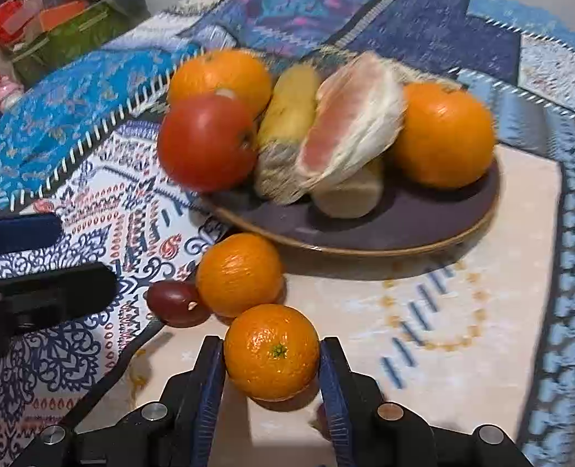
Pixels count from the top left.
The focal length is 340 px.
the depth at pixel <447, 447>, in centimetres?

About 6.2 centimetres from the camera.

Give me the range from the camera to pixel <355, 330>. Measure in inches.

I'd say 5.5 inches.

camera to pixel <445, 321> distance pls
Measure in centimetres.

The camera is 13.8 centimetres from pixel <445, 321>.

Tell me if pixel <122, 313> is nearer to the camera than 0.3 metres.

Yep

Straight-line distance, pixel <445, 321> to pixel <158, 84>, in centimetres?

It's about 30.8 centimetres.

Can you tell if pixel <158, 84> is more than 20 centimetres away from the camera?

Yep

